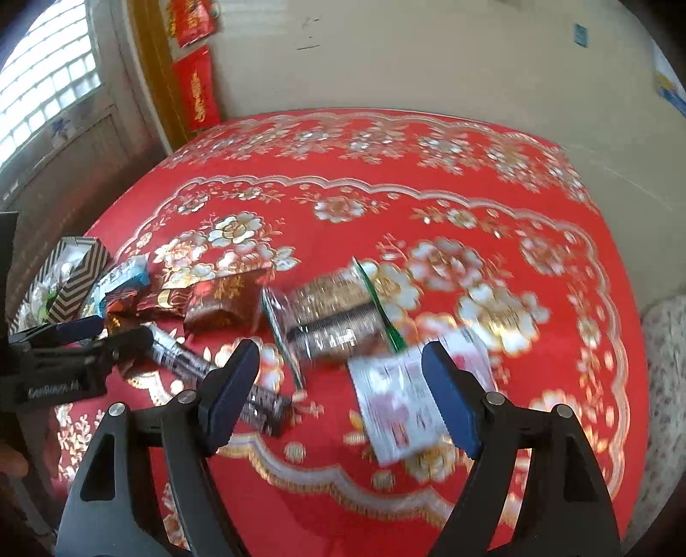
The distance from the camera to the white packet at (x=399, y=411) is 4.7 in.
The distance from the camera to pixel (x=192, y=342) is 6.8 in.
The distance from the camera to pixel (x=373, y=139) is 13.6 in.
